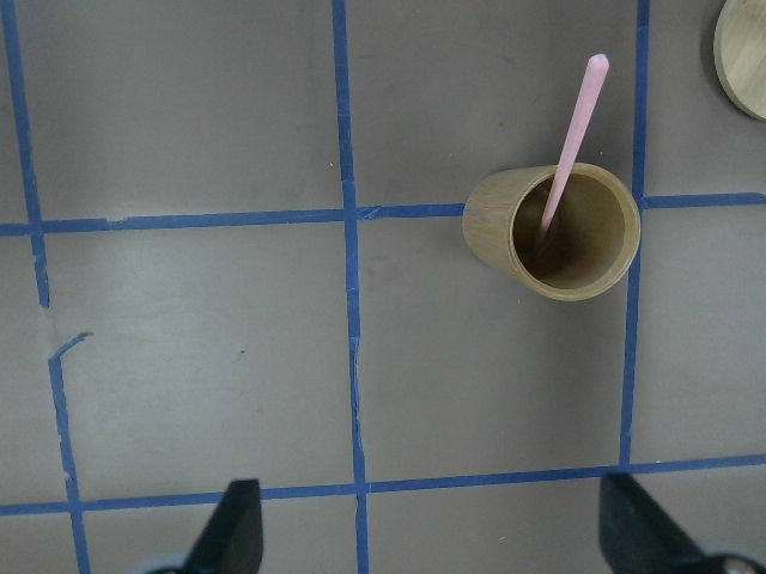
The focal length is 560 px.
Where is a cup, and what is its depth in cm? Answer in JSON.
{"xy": [589, 250], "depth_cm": 38.4}
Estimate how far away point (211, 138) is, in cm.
43.1
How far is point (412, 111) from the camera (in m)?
0.44
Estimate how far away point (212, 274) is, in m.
0.45
